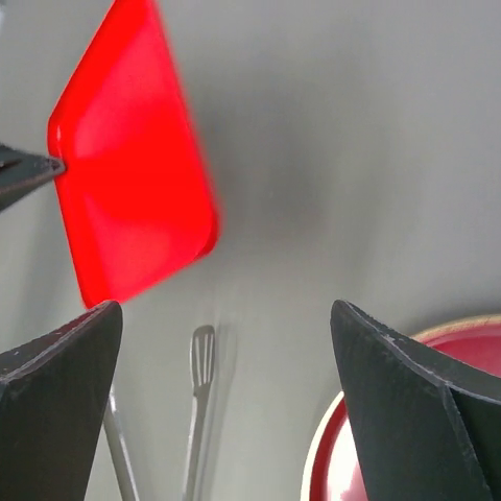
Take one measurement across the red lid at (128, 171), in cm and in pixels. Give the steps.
True size ≈ 18.7 cm
Endpoints: (95, 34), (155, 282)
Apparent size = √((155 − 95)² + (282 − 34)²) = 255 px
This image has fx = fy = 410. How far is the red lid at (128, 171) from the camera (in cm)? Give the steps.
Distance from the camera = focal length × true size ÷ apparent size = 410 × 18.7 ÷ 255 = 30.1 cm
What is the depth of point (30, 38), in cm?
58.0
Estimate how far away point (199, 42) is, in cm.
44.9
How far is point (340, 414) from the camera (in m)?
0.326
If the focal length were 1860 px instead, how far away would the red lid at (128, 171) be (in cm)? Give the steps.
Distance from the camera = focal length × true size ÷ apparent size = 1860 × 18.7 ÷ 255 = 136.4 cm
